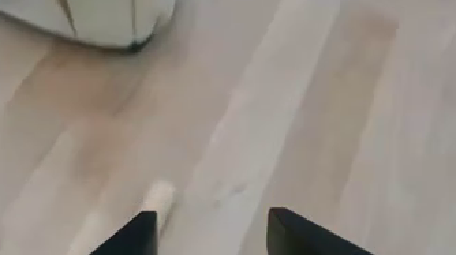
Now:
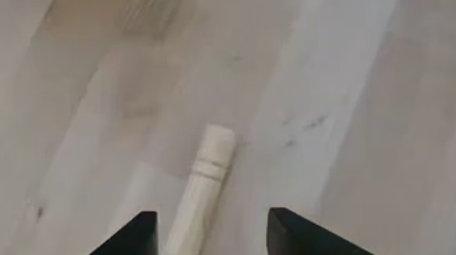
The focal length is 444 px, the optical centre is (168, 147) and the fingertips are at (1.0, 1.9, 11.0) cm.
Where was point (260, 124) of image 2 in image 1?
[193, 188]
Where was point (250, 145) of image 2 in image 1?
[183, 205]
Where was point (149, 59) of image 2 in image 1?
[107, 129]
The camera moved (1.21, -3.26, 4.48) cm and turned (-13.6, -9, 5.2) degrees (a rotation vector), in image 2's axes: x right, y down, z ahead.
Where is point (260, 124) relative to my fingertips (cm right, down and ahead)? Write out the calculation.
Same point in image 1: (193, 188)
Lens distortion: small
With the camera's turn undone = (193, 188) rotated by (13.6, 9, -5.2) degrees = (264, 76)
Shift in y = 76 - 124 = -48 px
Pixels from centre = 76 - 147 = -71 px
Depth = (focal length * move down - pixels from centre * move ahead) / shift = (444 * (-3.26) - (-71) * 4.48) / (-48) = (-1447.44 - (-318.08)) / (-48) = -1129.36 / (-48) = 23.5 cm
Right of the camera = (x - centre x) * depth / focal length = (260 - 168) * 23.5 / 444 = 4.9 cm
Down from the camera = (y - centre y) * depth / focal length = (124 - 147) * 23.5 / 444 = -1.2 cm
From the fingertips = (right, down, depth) - fingertips = (4.9, -1.2, 23.5) - (1.0, 1.9, 11.0) = (3.9, -3.1, 12.5) cm
If I closed now, would that point be between the fingertips? no
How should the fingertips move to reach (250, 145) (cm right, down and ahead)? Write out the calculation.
Same point in image 1: (183, 205)
Lens distortion: small
With the camera's turn undone = (183, 205) rotated by (13.6, 9, -5.2) degrees = (254, 94)
Shift in y = 94 - 145 = -51 px
Pixels from centre = 94 - 147 = -53 px
Depth = (focal length * move down - pixels from centre * move ahead) / shift = (444 * (-3.26) - (-53) * 4.48) / (-51) = (-1447.44 - (-237.44)) / (-51) = -1210 / (-51) = 23.7 cm
Right of the camera = (x - centre x) * depth / focal length = (250 - 168) * 23.7 / 444 = 4.4 cm
Down from the camera = (y - centre y) * depth / focal length = (145 - 147) * 23.7 / 444 = -0.1 cm
From the fingertips = (right, down, depth) - fingertips = (4.4, -0.1, 23.7) - (1.0, 1.9, 11.0) = (3.4, -2.0, 12.7) cm
If I closed now, would that point be between the fingertips? no
